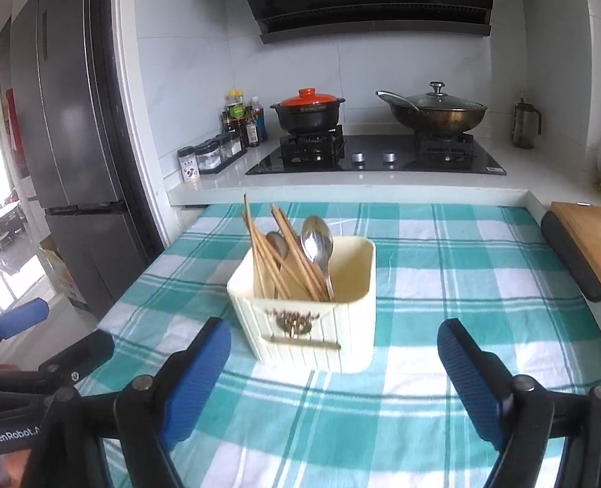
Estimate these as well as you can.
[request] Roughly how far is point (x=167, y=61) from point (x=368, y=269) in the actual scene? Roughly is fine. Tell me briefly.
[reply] About 93 cm.
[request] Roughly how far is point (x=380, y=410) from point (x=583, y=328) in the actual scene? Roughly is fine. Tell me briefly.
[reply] About 35 cm.
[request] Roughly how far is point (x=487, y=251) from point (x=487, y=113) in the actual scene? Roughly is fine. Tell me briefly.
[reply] About 82 cm.
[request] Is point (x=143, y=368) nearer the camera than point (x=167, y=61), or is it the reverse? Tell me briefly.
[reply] Point (x=143, y=368) is nearer.
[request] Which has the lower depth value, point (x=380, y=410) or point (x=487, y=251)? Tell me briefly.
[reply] Point (x=380, y=410) is nearer the lens.
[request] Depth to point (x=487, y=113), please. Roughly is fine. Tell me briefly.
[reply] 97 cm or so.
